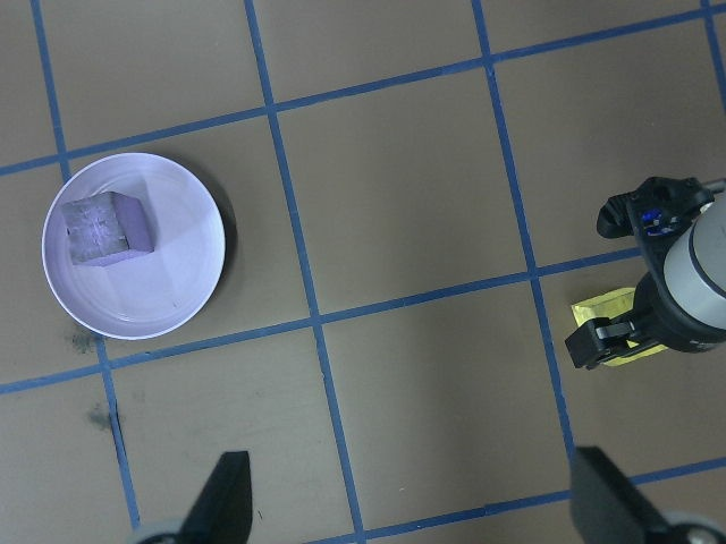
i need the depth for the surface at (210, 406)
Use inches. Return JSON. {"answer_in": 23}
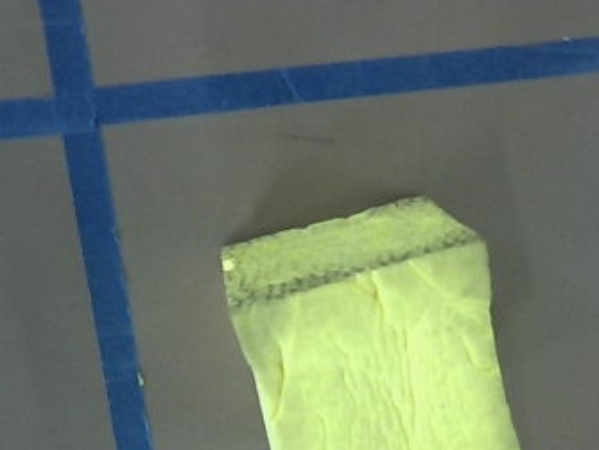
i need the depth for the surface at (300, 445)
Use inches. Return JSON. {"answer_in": 7}
